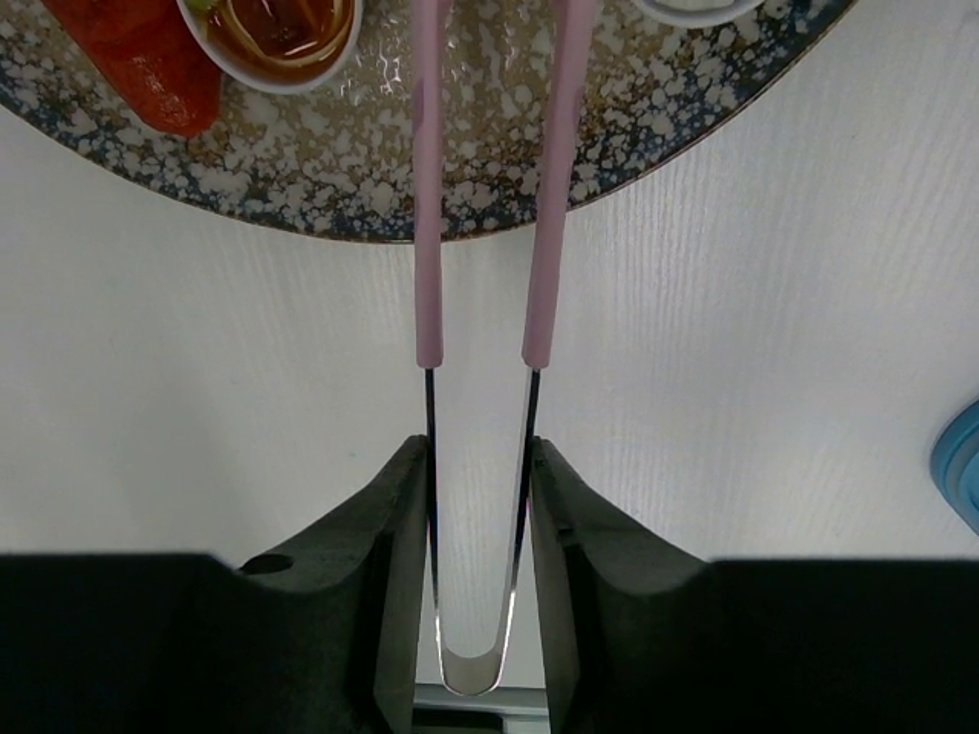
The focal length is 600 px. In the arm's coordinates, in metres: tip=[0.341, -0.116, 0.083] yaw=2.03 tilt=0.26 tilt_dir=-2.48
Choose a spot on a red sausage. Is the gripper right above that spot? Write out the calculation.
Red sausage: pixel (138, 42)
Going straight down, the gripper lands at: (498, 310)
Offset right in the image ~ -0.083 m
Offset up in the image ~ 0.085 m
Image right, in the arm's axes = (cos(yaw), sin(yaw)) = (cos(2.03), sin(2.03)) = (-0.443, 0.896)
Image up, in the arm's axes = (-sin(yaw), cos(yaw)) = (-0.896, -0.443)
Move = offset right * image right + offset up * image up = -0.083 * (-0.443, 0.896) + 0.085 * (-0.896, -0.443) = (-0.039, -0.112) m
New position = tip + move = (0.341, -0.116) + (-0.039, -0.112) = (0.302, -0.228) m
Length of the move = sqrt((-0.039)**2 + (-0.112)**2) = 0.119 m
Lined up (within 0.02 m)? 0.119 >= 0.02, so no
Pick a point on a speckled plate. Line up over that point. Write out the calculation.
Speckled plate: pixel (314, 164)
Going straight down, the gripper lands at: (498, 310)
Offset right in the image ~ -0.053 m
Offset up in the image ~ 0.052 m
Image right, in the arm's axes = (cos(yaw), sin(yaw)) = (cos(2.03), sin(2.03)) = (-0.443, 0.896)
Image up, in the arm's axes = (-sin(yaw), cos(yaw)) = (-0.896, -0.443)
Move = offset right * image right + offset up * image up = -0.053 * (-0.443, 0.896) + 0.052 * (-0.896, -0.443) = (-0.023, -0.071) m
New position = tip + move = (0.341, -0.116) + (-0.023, -0.071) = (0.318, -0.187) m
Length of the move = sqrt((-0.023)**2 + (-0.071)**2) = 0.075 m
Lined up before moving (within 0.02 m)? 0.075 >= 0.02, so no
